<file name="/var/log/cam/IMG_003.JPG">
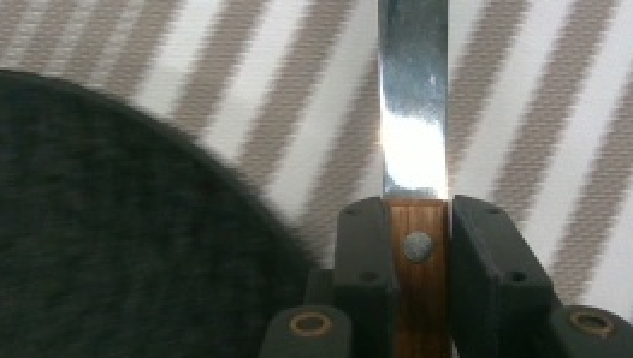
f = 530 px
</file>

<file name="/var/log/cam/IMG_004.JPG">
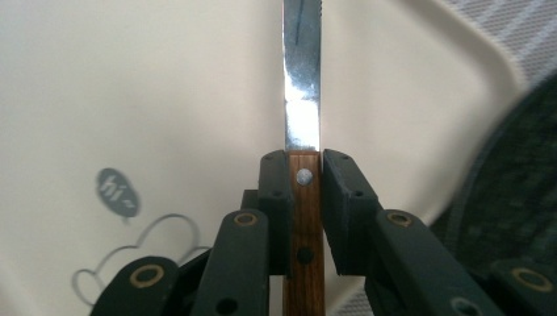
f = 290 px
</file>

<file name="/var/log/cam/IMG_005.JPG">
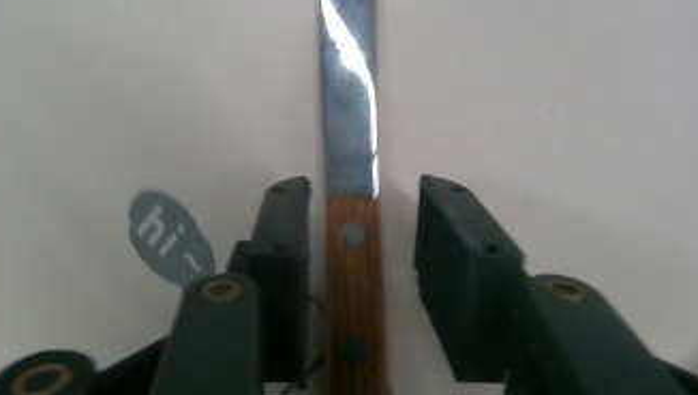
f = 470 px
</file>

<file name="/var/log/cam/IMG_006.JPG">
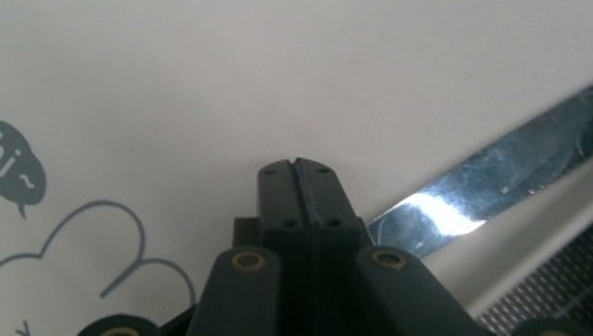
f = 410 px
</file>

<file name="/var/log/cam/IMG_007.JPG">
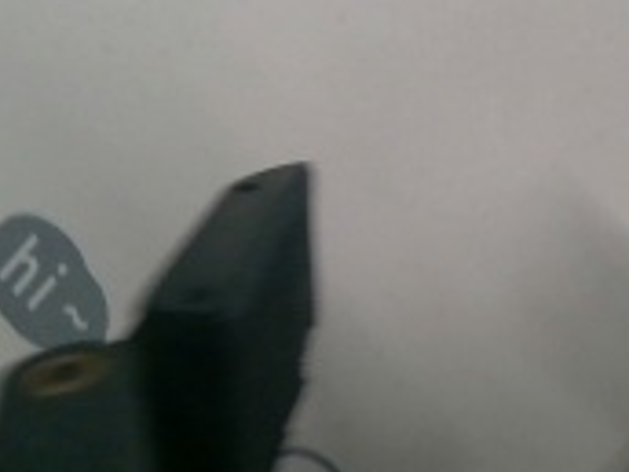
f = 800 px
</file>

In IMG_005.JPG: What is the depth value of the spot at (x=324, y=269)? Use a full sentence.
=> The spot at (x=324, y=269) appears at a camera distance of 4.4 inches.
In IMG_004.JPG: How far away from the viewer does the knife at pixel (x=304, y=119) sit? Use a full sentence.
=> The camera's distance to the knife at pixel (x=304, y=119) comes out to 3.8 inches.
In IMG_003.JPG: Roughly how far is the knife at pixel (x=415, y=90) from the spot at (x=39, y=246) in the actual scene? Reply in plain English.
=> Straight-line distance, the knife at pixel (x=415, y=90) to the spot at (x=39, y=246): 4.0 inches.
